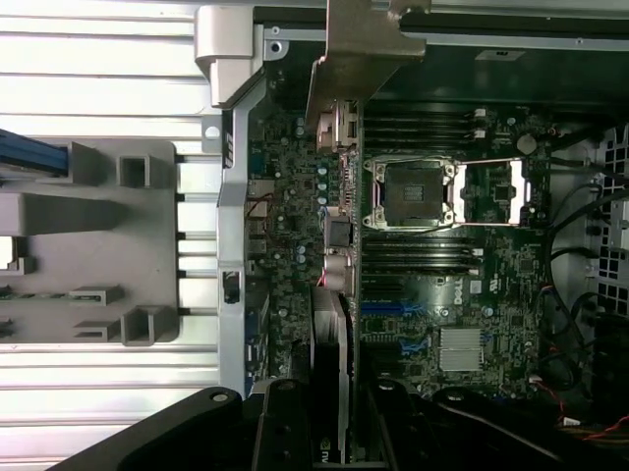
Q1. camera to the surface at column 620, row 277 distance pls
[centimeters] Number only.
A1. 38.0

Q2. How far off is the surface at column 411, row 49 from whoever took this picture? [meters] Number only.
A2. 0.094

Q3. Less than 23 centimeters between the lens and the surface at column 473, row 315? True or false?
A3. False

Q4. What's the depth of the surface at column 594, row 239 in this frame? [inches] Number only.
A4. 16.0

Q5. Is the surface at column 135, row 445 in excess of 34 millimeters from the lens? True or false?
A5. True

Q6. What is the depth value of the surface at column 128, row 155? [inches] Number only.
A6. 13.8

